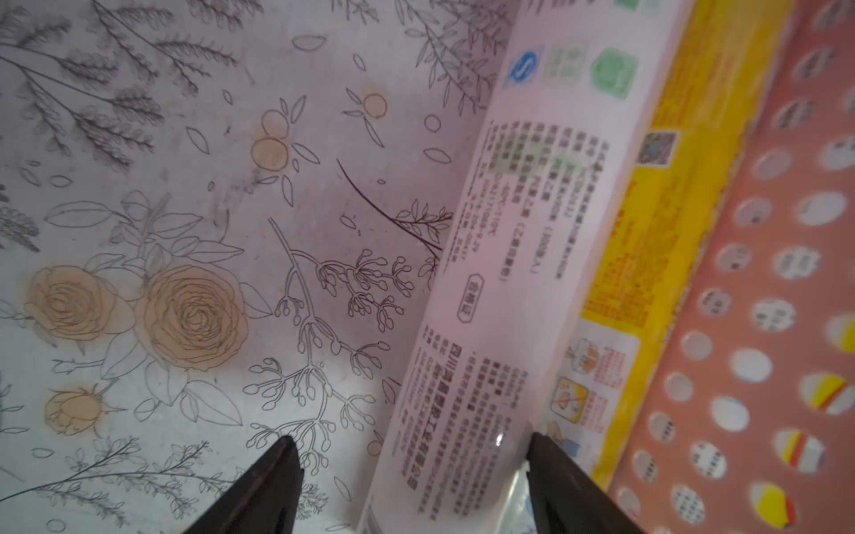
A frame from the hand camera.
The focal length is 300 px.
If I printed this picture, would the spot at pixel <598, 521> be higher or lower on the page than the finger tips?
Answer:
In the picture, the spot at pixel <598, 521> appears lower than the finger tips.
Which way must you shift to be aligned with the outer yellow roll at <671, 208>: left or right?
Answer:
My answer: right.
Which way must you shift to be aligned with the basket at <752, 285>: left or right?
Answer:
My answer: right.
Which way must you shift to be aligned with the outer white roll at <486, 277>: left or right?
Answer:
My answer: right.
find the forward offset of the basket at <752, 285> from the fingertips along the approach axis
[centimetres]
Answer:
1.1 cm more.
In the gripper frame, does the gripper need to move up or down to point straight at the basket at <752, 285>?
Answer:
To aim directly at the basket at <752, 285>, the end effector must shift, in its own frame, up.
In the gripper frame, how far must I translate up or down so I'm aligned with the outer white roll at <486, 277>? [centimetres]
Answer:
The up/down offset of the outer white roll at <486, 277> from the tool axis, in the end effector's frame, is 5.0 cm up.
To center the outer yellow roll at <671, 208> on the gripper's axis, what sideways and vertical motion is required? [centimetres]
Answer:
It's 7.8 cm to the right and 6.4 cm up in the gripper's frame.
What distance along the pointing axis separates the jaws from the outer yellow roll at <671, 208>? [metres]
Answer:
0.028 m along the approach axis.
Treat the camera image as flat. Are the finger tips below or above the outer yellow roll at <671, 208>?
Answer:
In the camera image, the finger tips are below the outer yellow roll at <671, 208>.
